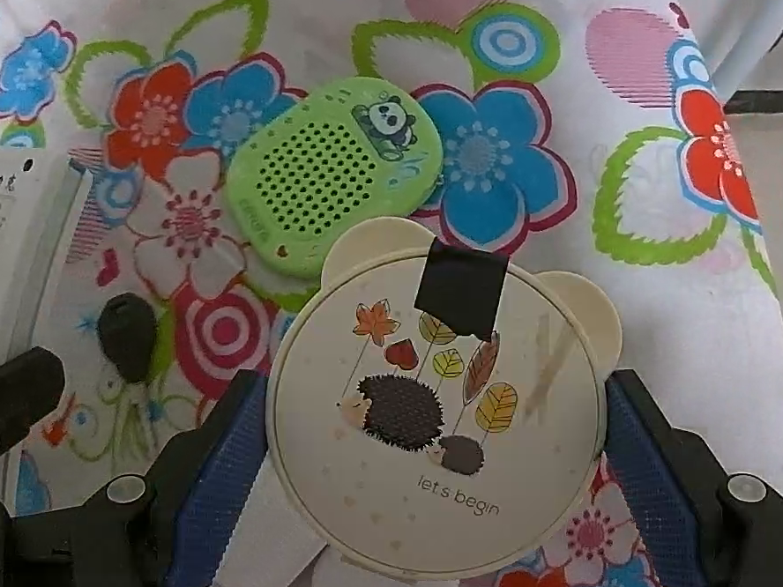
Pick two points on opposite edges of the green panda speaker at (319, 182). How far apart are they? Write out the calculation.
Actual span ≈ 9.2 cm
Edges: (247, 238), (420, 106)
Apparent span = √((420 − 247)² + (238 − 106)²) = 218 px
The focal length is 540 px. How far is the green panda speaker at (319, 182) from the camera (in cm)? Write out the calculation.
Distance = focal length × actual span / apparent span = 540 × 9.2 / 218 = 22.8 cm
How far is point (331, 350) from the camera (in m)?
0.11
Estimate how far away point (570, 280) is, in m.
0.12
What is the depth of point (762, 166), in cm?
102.6
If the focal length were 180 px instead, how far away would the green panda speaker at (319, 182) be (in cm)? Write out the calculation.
Distance = focal length × actual span / apparent span = 180 × 9.2 / 218 = 7.6 cm
